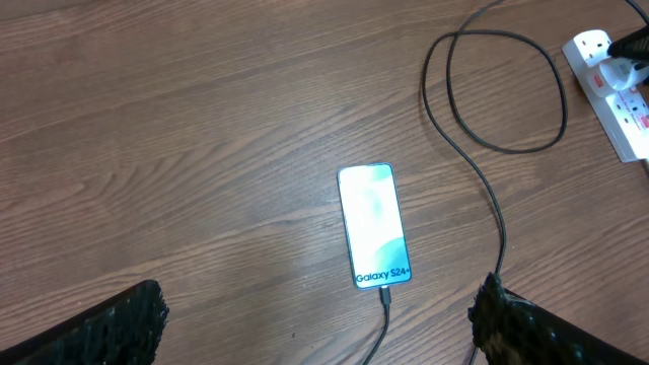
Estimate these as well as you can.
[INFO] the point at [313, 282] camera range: 42.2 cm
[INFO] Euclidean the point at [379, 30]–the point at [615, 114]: 36.6 cm
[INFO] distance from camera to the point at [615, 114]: 47.7 cm
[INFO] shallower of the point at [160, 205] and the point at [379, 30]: The point at [160, 205]
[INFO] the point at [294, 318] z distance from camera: 41.1 cm
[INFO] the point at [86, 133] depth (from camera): 43.2 cm
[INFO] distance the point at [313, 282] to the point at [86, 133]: 35.8 cm
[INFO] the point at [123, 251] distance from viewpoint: 40.8 cm
